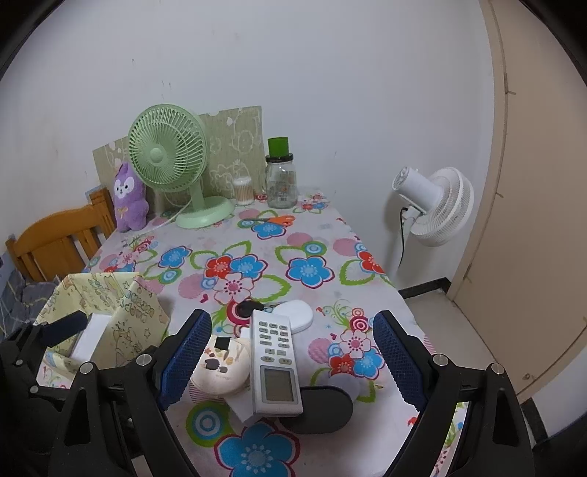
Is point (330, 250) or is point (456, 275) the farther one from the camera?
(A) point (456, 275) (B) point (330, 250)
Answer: (A)
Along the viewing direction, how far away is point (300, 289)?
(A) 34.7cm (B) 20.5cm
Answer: (A)
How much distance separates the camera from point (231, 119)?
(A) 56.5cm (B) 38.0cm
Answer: (A)
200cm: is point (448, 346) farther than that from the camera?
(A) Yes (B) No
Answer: (B)
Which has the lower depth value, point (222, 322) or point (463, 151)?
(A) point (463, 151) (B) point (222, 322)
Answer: (B)
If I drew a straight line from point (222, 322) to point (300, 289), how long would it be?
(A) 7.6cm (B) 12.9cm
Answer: (B)
